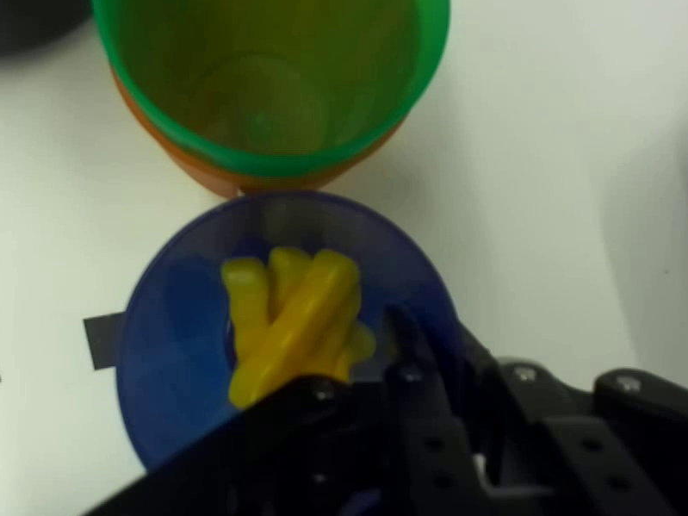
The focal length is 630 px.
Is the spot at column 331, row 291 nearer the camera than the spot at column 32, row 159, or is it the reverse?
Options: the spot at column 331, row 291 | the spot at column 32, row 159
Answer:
the spot at column 331, row 291
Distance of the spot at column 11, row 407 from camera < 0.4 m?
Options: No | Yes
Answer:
Yes
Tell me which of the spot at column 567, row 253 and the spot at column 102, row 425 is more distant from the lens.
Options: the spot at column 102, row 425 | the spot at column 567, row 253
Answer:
the spot at column 567, row 253
